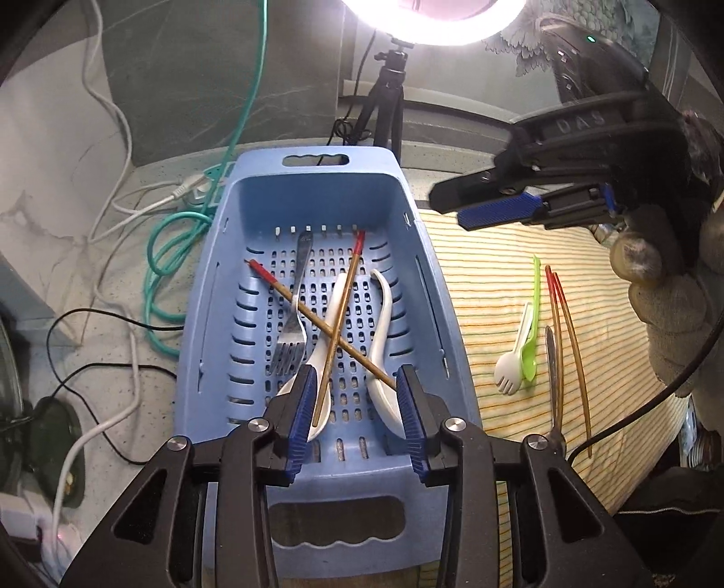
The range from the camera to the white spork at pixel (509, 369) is twenty-one centimetres.
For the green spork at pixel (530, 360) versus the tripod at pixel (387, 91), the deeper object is the tripod.
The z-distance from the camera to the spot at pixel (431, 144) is forty centimetres.
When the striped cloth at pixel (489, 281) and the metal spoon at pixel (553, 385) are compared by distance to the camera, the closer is the metal spoon.
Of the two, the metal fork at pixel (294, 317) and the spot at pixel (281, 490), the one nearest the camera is the spot at pixel (281, 490).
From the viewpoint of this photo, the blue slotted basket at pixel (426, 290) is twenty centimetres away.
